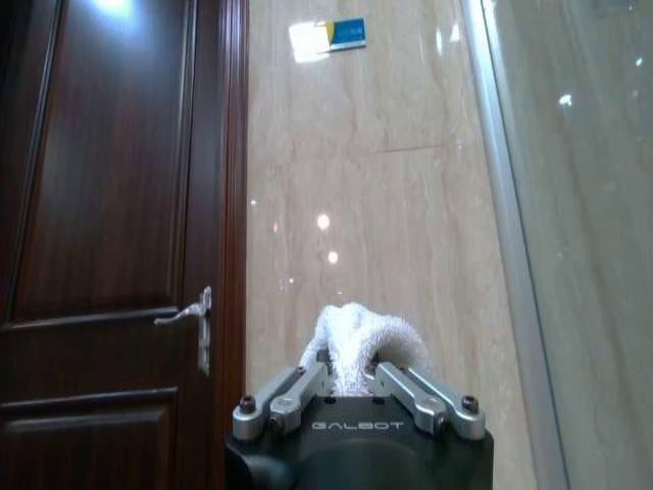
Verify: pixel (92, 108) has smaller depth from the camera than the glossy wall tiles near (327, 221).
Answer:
No.
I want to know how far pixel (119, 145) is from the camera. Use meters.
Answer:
Pixel (119, 145) sits 0.889 m from the camera.
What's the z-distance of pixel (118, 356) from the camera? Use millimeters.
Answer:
Pixel (118, 356) sits 764 mm from the camera.
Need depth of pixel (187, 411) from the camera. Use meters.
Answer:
The camera sees pixel (187, 411) at a depth of 0.724 m.
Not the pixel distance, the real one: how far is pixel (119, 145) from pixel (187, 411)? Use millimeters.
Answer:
Taking depth into account, pixel (119, 145) and pixel (187, 411) are 567 mm apart.
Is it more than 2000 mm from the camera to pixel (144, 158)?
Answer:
No.
